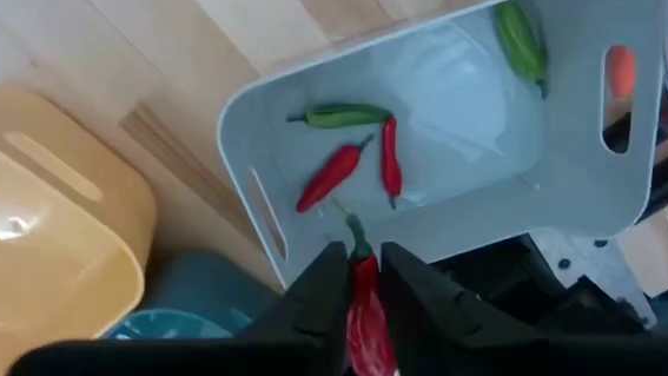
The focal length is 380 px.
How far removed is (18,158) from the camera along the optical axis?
15.9 cm

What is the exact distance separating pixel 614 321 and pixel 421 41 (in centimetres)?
17.4

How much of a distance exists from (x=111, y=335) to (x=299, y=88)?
17.5cm

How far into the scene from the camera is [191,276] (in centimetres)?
23.9

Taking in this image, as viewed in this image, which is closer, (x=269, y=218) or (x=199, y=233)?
(x=269, y=218)

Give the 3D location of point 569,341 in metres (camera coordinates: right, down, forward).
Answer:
(0.022, 0.014, 0.036)

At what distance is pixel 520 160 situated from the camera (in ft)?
0.884

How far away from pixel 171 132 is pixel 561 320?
0.238 metres

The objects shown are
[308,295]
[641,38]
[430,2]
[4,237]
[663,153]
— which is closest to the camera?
[308,295]

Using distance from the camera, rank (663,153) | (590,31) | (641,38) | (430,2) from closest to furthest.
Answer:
1. (641,38)
2. (590,31)
3. (430,2)
4. (663,153)

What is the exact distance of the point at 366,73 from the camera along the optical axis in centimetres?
23.4

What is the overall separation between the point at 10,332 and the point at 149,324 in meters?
0.164

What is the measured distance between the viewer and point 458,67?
0.779 ft

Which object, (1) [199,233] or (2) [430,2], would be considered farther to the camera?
(1) [199,233]

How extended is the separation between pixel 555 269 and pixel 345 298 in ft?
0.914

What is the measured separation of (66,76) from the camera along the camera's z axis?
0.711 ft

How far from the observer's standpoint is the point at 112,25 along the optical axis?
208 mm

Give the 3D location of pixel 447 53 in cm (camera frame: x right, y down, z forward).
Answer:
(6.8, -8.1, 23.3)

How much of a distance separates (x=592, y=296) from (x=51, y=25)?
318 mm

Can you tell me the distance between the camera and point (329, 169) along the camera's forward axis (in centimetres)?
25.0

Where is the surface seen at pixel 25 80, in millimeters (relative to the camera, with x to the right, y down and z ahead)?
(-176, -61, 215)

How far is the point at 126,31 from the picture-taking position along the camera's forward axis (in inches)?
8.27

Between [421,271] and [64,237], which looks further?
[64,237]
